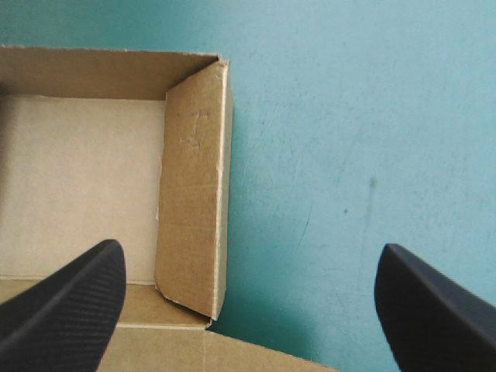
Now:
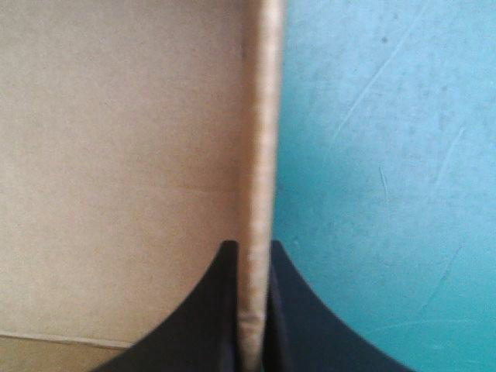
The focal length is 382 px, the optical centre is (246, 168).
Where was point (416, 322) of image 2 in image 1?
[298, 250]
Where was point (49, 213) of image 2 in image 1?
[113, 206]
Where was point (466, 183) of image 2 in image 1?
[307, 177]
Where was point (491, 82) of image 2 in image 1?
[308, 134]
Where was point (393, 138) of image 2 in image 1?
[272, 159]
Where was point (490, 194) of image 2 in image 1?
[318, 181]
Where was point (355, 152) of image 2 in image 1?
[257, 167]
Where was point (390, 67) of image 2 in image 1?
[266, 130]
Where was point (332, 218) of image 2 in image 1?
[250, 199]
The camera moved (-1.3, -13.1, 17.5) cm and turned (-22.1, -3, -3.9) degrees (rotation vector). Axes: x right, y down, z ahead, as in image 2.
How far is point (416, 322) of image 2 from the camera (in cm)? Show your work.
In image 1: (298, 250)
Lens distortion: small
With the camera's turn undone = (298, 250) rotated by (22.1, 3, 3.9) degrees = (318, 105)
Parallax in y = 105 − 322 = -217 px
Pixels from centre = 105 − 168 = -63 px
Depth = (focal length × move down − pixels from centre × move ahead) / parallax = (382 × (-13.1) − (-63) × 17.5) / (-217) = (-5004.2 − (-1102.5)) / (-217) = -3901.7 / (-217) = 18.0 cm
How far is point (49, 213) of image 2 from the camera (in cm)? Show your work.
In image 1: (113, 206)
Lens distortion: small
With the camera's turn undone = (113, 206) rotated by (22.1, 3, 3.9) degrees = (133, 47)
Parallax in y = 47 − 213 = -166 px
Pixels from centre = 47 − 168 = -121 px
Depth = (focal length × move down − pixels from centre × move ahead) / parallax = (382 × (-13.1) − (-121) × 17.5) / (-166) = (-5004.2 − (-2117.5)) / (-166) = -2886.7 / (-166) = 17.4 cm
